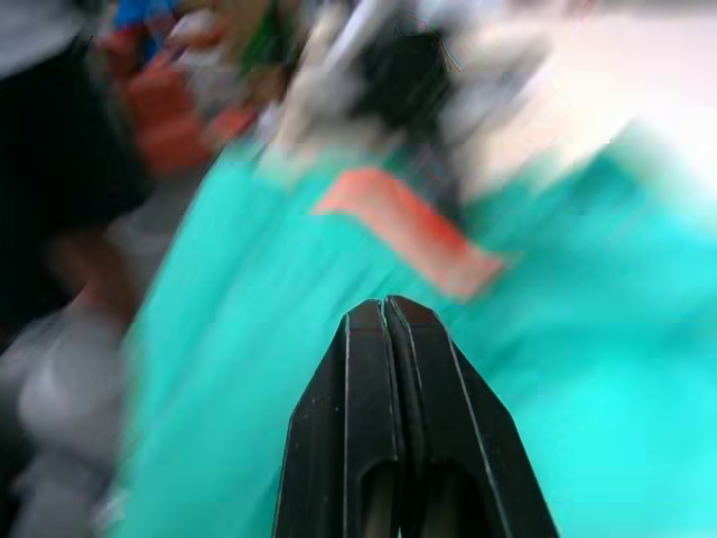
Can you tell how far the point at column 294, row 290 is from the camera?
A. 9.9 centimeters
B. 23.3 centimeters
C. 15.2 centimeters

C. 15.2 centimeters

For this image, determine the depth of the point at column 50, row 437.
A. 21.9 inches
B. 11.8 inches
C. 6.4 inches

B. 11.8 inches

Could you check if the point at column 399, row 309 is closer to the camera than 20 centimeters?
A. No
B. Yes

B. Yes

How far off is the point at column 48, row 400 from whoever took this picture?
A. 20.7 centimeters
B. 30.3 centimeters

B. 30.3 centimeters

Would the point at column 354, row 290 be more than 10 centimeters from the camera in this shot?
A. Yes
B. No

A. Yes

